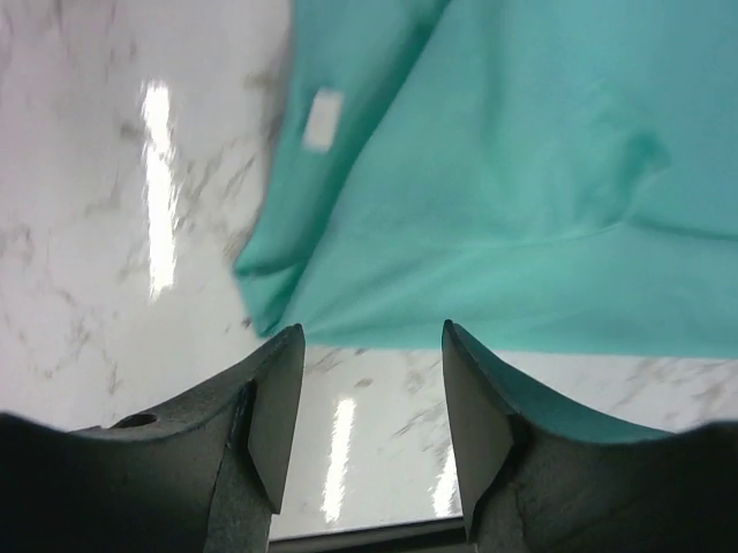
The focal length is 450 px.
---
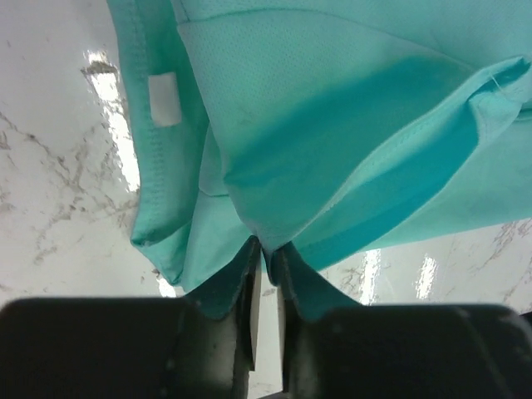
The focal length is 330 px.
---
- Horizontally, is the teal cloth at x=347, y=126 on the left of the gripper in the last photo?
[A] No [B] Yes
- A
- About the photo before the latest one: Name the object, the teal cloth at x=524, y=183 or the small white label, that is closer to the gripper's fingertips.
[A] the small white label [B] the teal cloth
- A
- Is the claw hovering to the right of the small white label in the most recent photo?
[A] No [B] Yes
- B
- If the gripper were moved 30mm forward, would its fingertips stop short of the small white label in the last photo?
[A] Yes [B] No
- A
